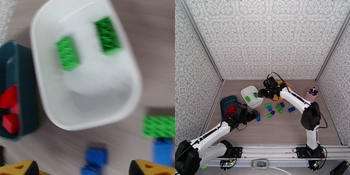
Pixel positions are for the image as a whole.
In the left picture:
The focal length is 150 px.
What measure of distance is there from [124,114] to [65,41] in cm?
17.9

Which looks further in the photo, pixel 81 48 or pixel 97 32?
pixel 81 48

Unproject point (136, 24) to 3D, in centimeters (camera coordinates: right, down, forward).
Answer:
(8.5, -11.0, 23.6)

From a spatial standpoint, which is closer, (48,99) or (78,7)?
(48,99)

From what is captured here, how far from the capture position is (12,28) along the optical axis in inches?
16.93

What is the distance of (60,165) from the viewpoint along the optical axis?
1.034ft

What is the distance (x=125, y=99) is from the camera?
23.8cm

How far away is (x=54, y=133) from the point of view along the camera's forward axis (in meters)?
0.32

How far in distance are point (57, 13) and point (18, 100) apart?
0.20 metres

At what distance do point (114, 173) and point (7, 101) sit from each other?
0.977ft

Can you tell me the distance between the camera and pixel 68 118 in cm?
25.3

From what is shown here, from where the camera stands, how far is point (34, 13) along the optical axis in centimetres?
37.2

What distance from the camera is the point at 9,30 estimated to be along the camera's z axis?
438 millimetres

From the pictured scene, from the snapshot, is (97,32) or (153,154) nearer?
(153,154)

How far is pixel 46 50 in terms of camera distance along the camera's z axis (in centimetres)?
28.5

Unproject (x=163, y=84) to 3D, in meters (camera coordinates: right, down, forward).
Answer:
(0.118, -0.006, 0.215)

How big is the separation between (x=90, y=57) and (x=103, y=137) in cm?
14.9

